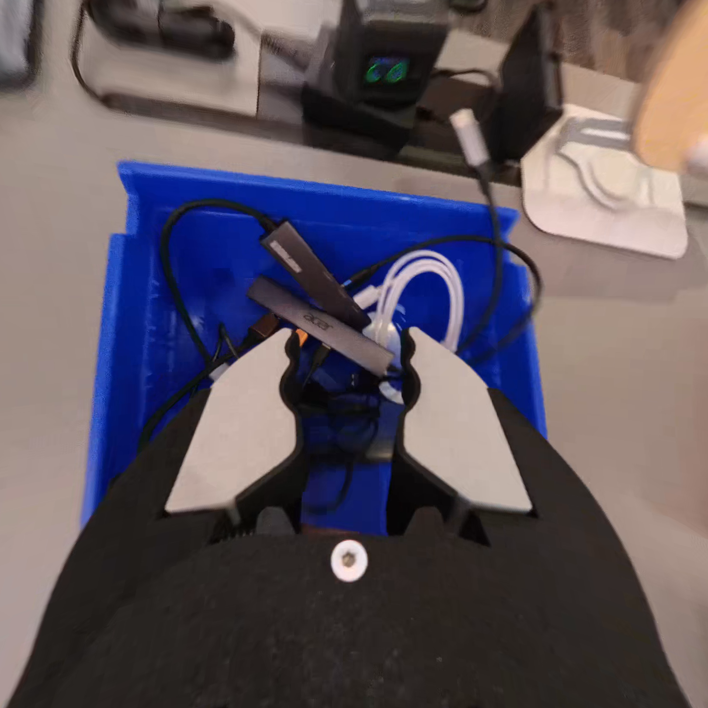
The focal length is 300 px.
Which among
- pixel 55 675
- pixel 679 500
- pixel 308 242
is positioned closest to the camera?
pixel 55 675

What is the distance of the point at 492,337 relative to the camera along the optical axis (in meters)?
0.20

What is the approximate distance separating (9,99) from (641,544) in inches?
25.84

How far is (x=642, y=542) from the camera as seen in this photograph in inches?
11.36

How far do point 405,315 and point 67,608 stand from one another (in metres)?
0.25

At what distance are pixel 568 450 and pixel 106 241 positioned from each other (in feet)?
1.42

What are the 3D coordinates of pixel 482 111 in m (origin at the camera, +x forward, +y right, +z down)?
(0.320, 0.138, -0.261)

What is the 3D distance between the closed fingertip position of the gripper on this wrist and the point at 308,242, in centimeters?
8.4

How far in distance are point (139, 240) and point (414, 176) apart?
24.9 centimetres

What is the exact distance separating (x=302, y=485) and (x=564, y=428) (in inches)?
11.94

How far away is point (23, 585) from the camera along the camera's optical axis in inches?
7.22

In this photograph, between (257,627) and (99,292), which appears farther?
(99,292)

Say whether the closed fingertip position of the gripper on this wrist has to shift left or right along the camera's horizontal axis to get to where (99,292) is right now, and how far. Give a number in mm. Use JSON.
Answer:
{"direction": "left", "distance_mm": 184}

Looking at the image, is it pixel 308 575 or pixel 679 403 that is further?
pixel 679 403

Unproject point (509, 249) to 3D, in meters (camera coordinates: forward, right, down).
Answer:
(0.179, 0.094, -0.063)

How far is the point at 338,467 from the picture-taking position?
23.2 cm

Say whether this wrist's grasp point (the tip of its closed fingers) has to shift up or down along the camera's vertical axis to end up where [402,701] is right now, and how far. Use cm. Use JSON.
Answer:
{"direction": "down", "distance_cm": 5.3}

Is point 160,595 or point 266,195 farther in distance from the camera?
point 266,195

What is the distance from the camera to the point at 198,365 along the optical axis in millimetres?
199

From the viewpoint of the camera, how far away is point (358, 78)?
9.22 inches

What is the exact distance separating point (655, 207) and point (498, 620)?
502 mm

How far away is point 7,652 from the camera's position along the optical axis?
7.00 inches

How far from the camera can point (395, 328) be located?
0.26m

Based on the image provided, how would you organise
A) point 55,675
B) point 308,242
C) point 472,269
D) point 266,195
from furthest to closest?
1. point 472,269
2. point 308,242
3. point 266,195
4. point 55,675

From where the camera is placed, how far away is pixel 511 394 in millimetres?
179

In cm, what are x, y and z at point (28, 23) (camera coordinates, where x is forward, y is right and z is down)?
(22.1, -24.3, -24.6)

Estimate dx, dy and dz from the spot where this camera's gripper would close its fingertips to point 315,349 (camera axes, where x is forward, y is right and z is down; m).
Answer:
(0.097, -0.030, 0.006)
